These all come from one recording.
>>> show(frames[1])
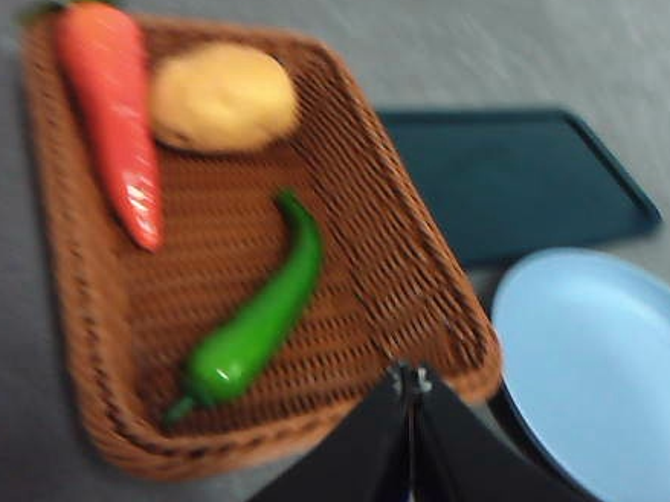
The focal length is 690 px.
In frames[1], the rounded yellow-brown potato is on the left.
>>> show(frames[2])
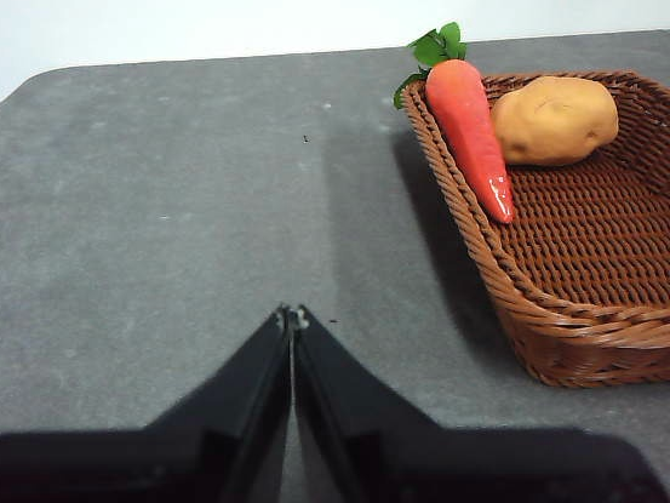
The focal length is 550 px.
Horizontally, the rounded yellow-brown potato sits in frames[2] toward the right.
